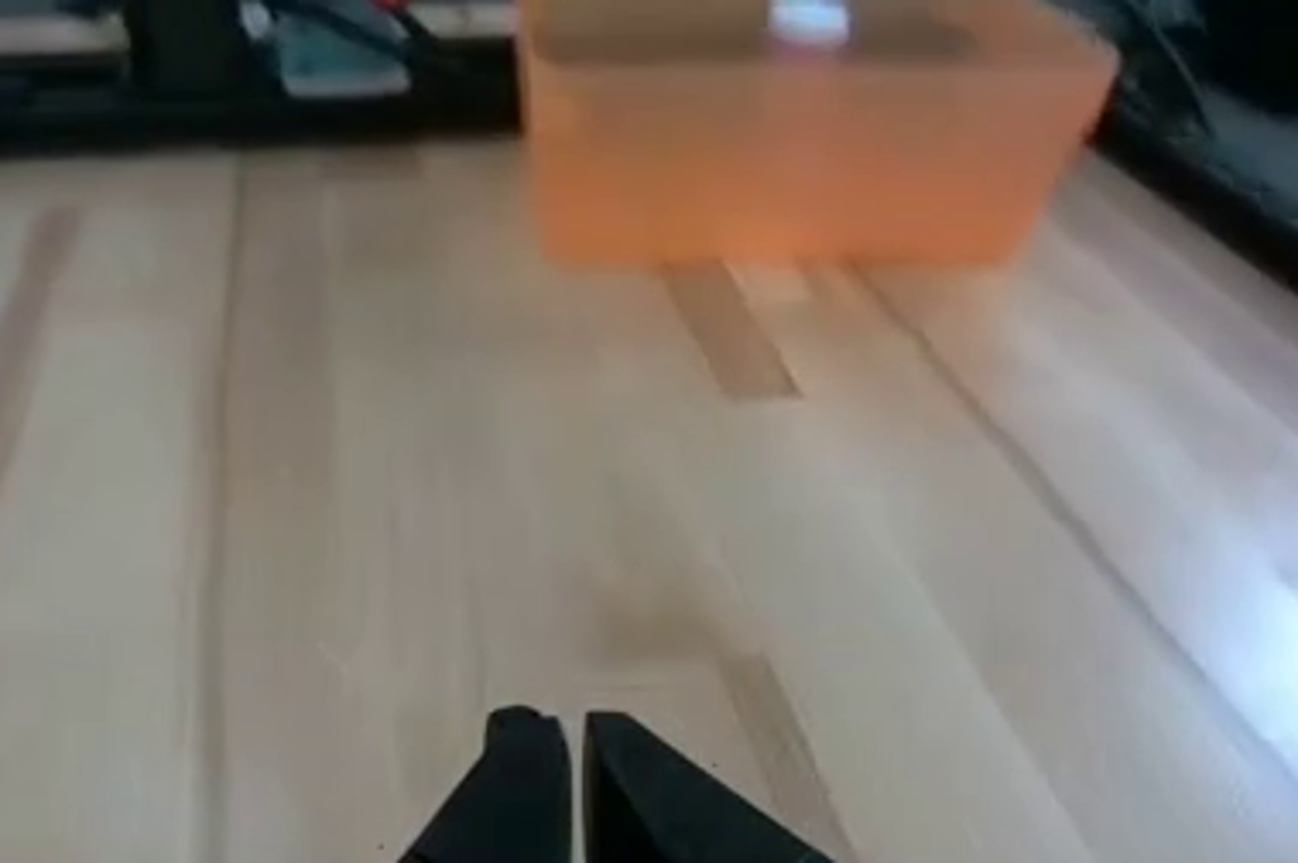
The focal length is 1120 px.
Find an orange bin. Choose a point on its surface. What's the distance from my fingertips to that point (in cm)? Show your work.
Where the fingertips would meet: pixel (593, 767), depth ≈ 10.9 cm
Orange bin: pixel (809, 128), depth ≈ 34.4 cm
Ahead = object depth - fingertip depth = 34.4 - 10.9 = 23.5 cm
Right of the fingertips ≈ 9.0 cm
Down from the fingertips ≈ -15.8 cm
Total distance = √(ahead² + right² + down²) = √(23.5² + 9.0² + (-15.8)²) = 29.7 cm
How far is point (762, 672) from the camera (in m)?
0.238
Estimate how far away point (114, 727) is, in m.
0.227
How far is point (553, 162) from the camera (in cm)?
35.1
